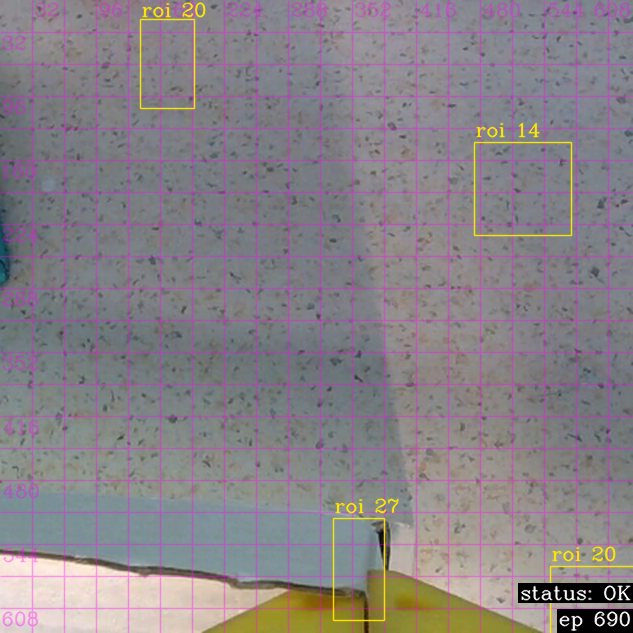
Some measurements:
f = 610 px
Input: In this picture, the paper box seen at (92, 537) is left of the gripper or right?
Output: Confirmed: left.
